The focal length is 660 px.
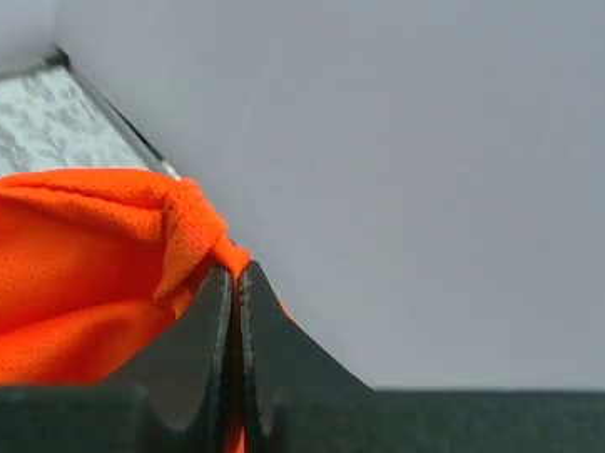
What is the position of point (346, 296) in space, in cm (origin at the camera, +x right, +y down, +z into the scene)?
(4.8, 7.9, 75.6)

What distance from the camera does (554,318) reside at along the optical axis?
1.926 ft

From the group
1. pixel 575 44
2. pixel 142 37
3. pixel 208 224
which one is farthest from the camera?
pixel 142 37

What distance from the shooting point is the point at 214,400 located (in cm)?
7.5

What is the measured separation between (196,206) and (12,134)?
2.610 ft

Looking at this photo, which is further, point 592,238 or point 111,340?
point 592,238

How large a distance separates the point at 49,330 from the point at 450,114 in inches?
19.39

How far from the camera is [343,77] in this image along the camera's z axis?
25.63 inches

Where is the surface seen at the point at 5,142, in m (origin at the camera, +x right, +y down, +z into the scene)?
(-0.389, -0.109, 0.825)

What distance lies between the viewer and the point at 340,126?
675mm

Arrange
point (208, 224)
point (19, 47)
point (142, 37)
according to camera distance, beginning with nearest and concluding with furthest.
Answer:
point (208, 224) < point (142, 37) < point (19, 47)

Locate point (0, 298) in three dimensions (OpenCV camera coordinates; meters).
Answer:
(-0.067, 0.016, 0.142)

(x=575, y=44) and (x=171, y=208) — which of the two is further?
(x=575, y=44)

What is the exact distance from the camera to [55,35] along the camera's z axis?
97.6cm

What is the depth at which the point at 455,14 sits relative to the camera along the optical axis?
21.55 inches

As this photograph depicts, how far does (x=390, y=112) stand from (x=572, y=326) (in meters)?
0.244

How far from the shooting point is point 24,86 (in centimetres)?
90.2

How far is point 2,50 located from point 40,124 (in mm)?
161

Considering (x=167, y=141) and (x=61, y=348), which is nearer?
(x=61, y=348)

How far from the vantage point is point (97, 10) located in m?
0.885

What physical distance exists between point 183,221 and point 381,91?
1.683 feet

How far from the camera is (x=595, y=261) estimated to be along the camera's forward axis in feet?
1.780

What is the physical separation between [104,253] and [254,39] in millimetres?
603
